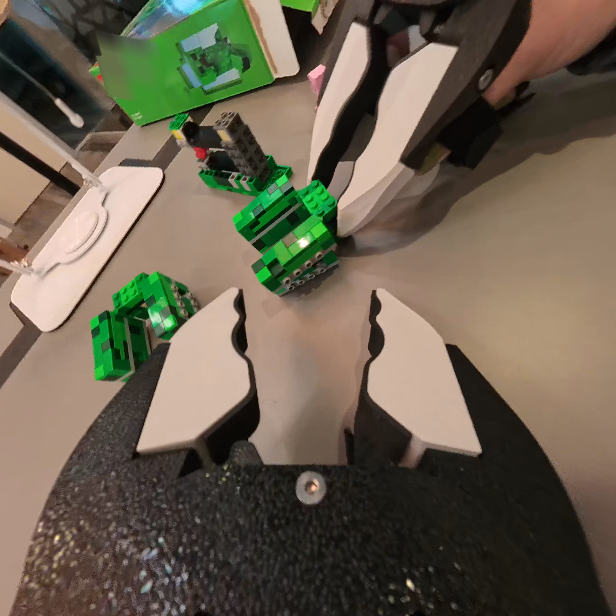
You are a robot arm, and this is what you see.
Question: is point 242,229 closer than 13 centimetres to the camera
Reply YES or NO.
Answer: NO

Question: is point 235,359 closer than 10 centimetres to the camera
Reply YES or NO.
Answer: YES

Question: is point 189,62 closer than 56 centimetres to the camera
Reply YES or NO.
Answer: YES

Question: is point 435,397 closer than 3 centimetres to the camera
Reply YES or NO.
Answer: NO

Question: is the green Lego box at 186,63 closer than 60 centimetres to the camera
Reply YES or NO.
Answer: YES

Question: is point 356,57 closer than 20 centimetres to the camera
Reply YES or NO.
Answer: YES

